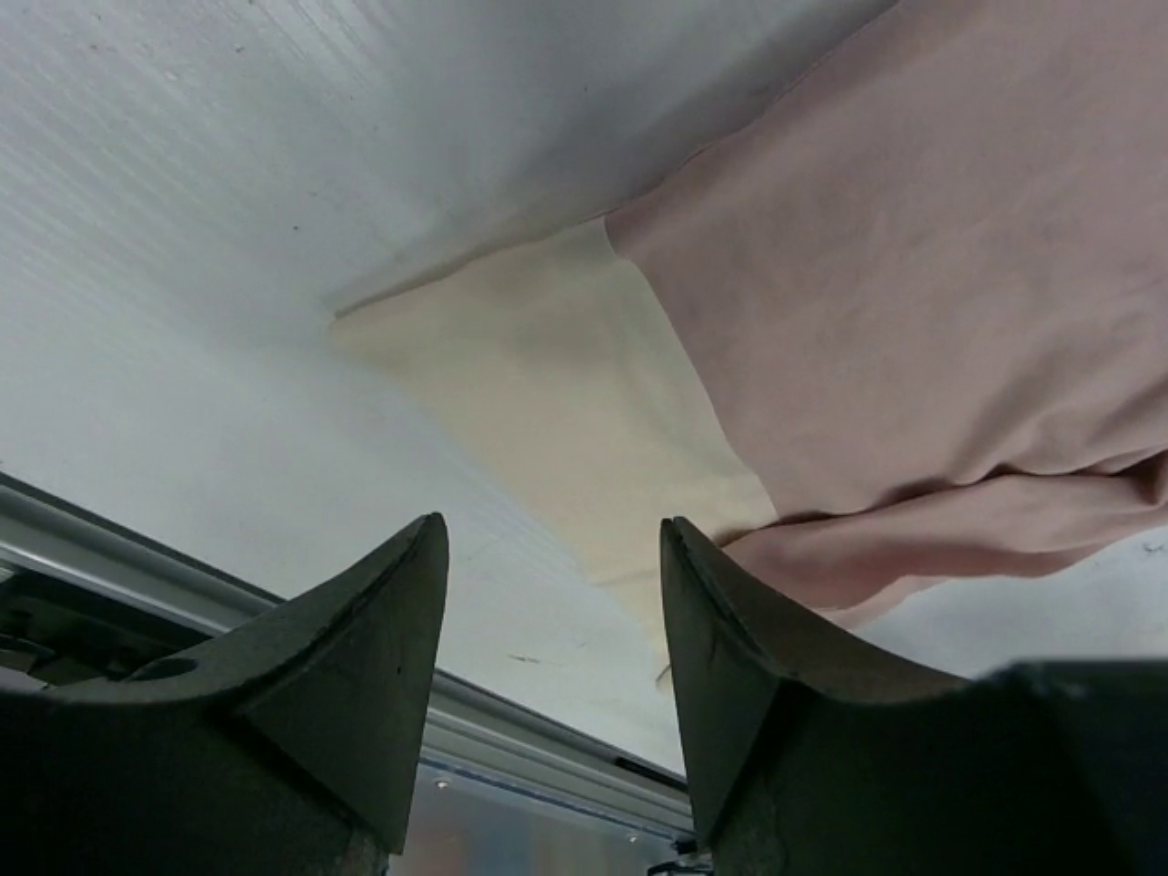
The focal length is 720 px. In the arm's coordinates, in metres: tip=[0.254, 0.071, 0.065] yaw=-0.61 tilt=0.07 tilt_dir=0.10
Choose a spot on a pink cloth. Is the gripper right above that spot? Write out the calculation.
Pink cloth: pixel (906, 274)
Spot straight below the gripper: (553, 366)
Error right in the picture ≈ 0.082 m
Error up in the picture ≈ 0.028 m
Picture right, in the arm's axes = (cos(yaw), sin(yaw)) = (cos(-0.61), sin(-0.61)) = (0.820, -0.573)
Picture up, in the arm's axes = (-sin(yaw), cos(yaw)) = (0.573, 0.820)
Move = error right * picture right + error up * picture up = 0.082 * (0.820, -0.573) + 0.028 * (0.573, 0.820) = (0.083, -0.024) m
New position = tip + move = (0.254, 0.071) + (0.083, -0.024) = (0.337, 0.047) m
Length of the move = sqrt(0.083^2 + (-0.024)^2) = 0.086 m
Lined up (within 0.02 m)? 0.086 >= 0.02, so no
